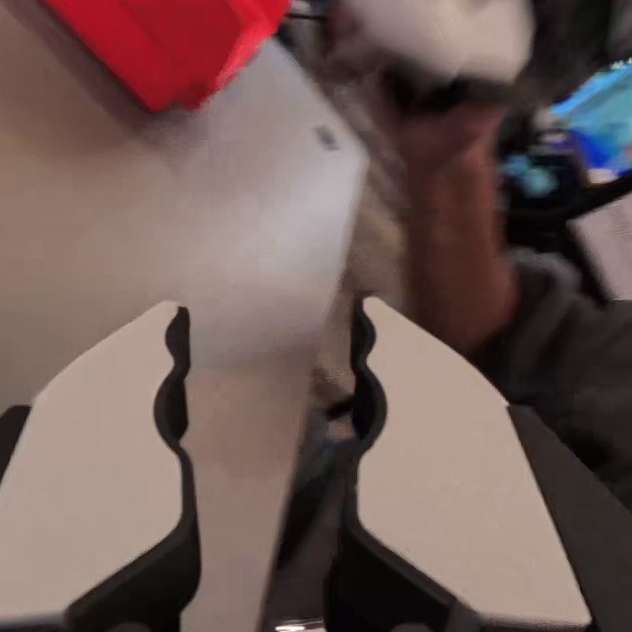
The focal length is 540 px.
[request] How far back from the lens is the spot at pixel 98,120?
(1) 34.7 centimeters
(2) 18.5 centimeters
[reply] 1
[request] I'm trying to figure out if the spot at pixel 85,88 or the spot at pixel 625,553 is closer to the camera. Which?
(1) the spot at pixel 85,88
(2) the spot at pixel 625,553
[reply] 2
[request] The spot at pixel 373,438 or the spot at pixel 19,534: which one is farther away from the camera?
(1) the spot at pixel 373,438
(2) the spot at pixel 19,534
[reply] 1
